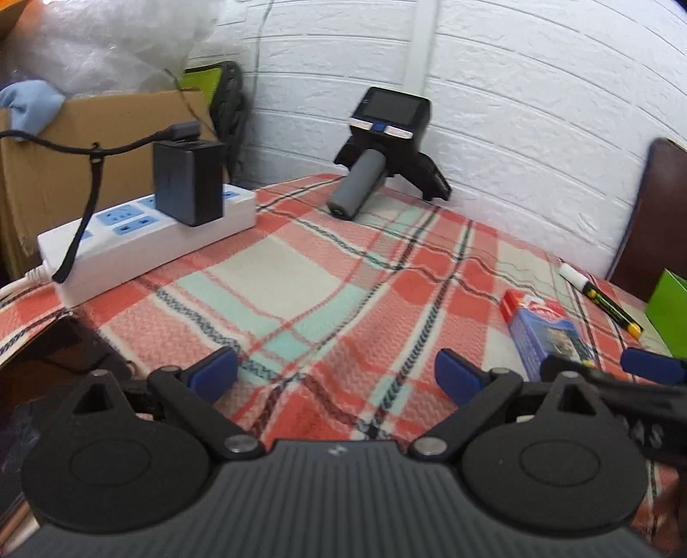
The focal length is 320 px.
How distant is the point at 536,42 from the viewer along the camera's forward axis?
0.29m

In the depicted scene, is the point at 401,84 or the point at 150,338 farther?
the point at 401,84

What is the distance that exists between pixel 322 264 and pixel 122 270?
5.82 inches

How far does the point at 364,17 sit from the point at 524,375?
0.52 m

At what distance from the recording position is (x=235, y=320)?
0.17 m

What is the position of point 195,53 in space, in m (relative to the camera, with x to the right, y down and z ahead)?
(-0.316, -0.507, 0.541)

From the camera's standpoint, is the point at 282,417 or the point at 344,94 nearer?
the point at 282,417

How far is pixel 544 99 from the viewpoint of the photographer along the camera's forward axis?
32.2 cm

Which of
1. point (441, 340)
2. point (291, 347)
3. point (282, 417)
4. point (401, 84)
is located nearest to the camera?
point (282, 417)

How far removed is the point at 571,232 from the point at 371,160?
31.6 centimetres

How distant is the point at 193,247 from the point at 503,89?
17.10 inches

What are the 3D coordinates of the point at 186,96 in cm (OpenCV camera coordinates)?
(-21.3, -25.9, 36.9)

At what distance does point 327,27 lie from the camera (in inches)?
16.31

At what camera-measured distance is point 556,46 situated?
0.903ft

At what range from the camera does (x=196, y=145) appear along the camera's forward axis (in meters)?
0.18

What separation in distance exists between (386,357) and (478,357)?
60 mm

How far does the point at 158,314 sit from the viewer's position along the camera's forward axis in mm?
161

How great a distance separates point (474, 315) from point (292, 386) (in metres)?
0.14

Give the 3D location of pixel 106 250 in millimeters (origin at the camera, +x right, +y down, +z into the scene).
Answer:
(-140, -17, 160)

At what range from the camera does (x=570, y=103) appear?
30.5 cm

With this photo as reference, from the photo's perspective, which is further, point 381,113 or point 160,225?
point 381,113

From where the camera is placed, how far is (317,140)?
1.676ft

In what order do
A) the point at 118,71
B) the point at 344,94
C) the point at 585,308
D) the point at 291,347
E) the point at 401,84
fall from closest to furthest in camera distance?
1. the point at 291,347
2. the point at 585,308
3. the point at 118,71
4. the point at 401,84
5. the point at 344,94
